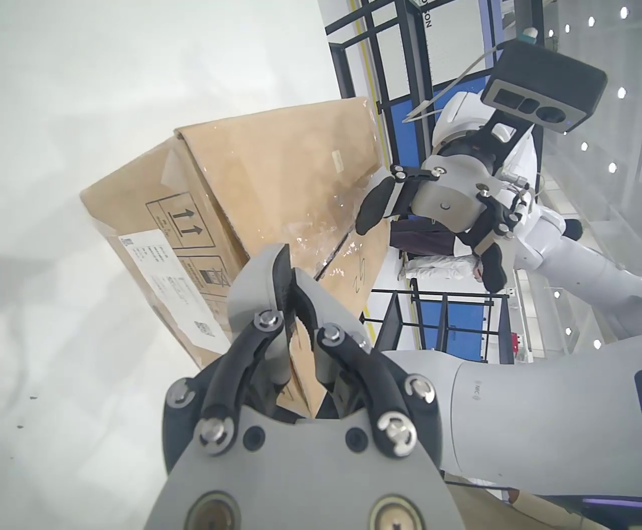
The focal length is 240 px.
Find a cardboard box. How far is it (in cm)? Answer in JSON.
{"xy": [186, 214], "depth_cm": 13.6}
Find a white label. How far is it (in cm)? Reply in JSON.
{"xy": [150, 251], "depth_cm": 18.2}
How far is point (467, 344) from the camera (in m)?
3.354
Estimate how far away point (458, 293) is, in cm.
151.4
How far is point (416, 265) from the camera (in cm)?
332.1
